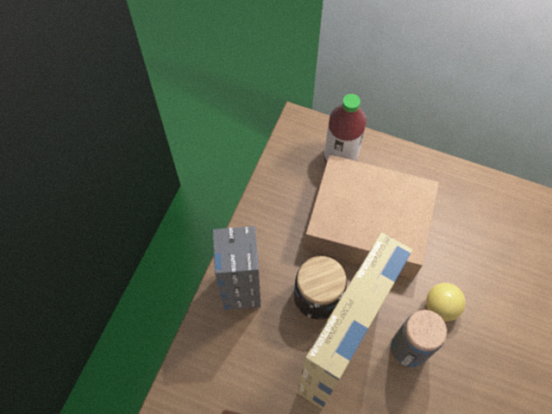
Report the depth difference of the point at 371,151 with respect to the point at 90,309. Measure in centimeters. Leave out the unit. -35
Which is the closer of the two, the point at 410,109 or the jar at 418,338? jar at 418,338
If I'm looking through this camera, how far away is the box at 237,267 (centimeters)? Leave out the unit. 90
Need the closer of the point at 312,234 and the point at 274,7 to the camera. point at 312,234
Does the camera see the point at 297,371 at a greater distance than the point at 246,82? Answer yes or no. No
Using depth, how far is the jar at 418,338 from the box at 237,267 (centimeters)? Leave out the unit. 30
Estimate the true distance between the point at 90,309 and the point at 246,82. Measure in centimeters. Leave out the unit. 97
